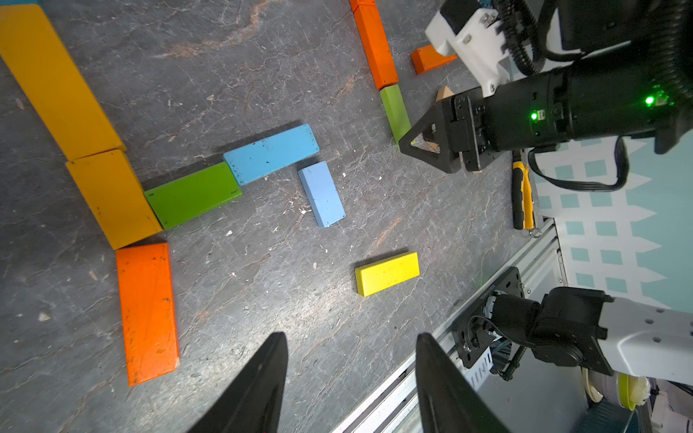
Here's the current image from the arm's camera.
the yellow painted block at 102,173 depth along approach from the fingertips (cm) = 9.4
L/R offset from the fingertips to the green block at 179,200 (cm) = 13.0 left
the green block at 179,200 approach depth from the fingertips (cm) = 10.6
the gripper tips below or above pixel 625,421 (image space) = above
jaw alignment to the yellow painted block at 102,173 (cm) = 16.7 left and 3.5 up
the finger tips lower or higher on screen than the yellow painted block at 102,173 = lower
